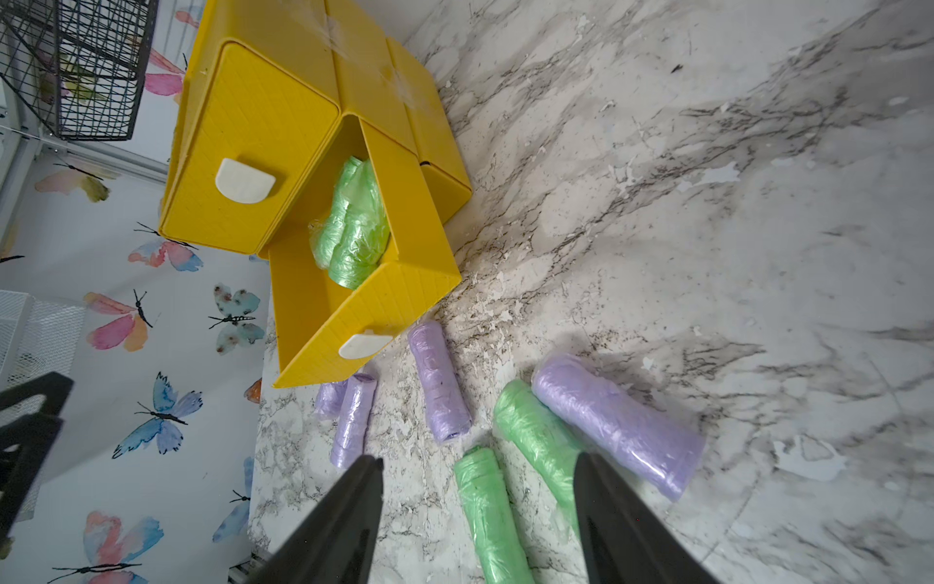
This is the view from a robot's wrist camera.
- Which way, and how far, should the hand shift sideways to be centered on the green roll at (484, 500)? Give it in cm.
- 1.1 centimeters to the right.
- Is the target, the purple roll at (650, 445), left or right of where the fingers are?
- Should be right.
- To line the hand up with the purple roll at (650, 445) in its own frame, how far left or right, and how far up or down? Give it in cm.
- Shift 10.0 centimeters to the right and 6.6 centimeters down.
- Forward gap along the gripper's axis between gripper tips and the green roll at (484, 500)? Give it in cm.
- Estimated 9.7 centimeters.
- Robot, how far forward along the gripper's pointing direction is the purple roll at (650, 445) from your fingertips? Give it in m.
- It's 0.066 meters.
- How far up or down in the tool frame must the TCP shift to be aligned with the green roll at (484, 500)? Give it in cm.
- The TCP, moving up or down in the tool frame to center on the green roll at (484, 500), needs to go 16.1 centimeters down.
